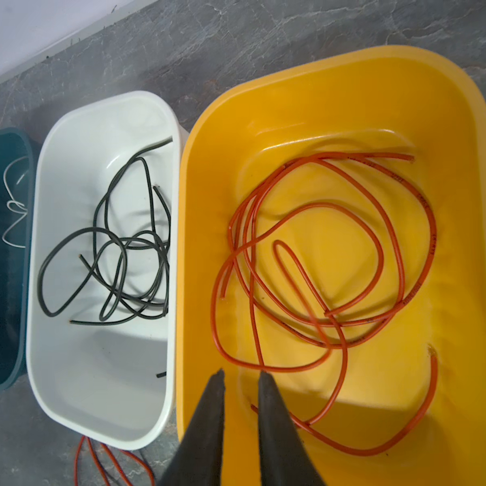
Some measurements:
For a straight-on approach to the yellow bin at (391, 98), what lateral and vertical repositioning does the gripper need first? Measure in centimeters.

right: 9.0 cm, then up: 8.2 cm

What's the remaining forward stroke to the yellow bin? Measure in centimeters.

roughly 11.2 cm

